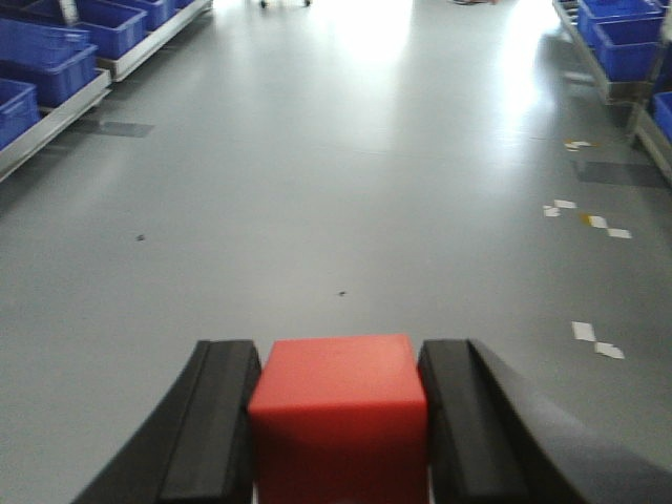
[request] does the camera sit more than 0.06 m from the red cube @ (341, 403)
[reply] yes
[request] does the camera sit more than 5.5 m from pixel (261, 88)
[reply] no
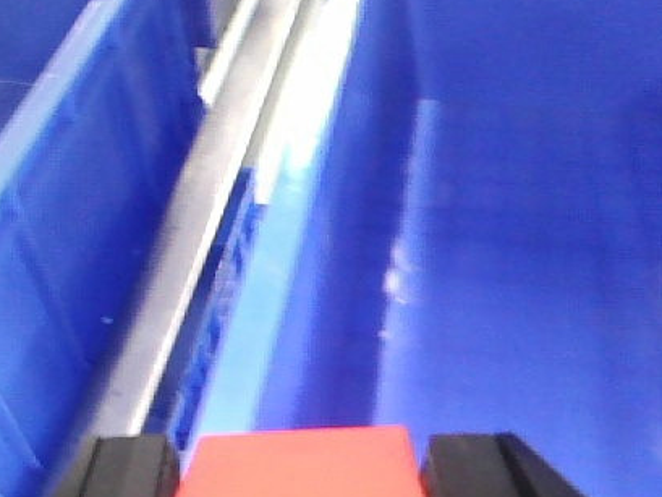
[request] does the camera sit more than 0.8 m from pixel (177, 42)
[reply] no
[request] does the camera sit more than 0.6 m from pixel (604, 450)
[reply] no
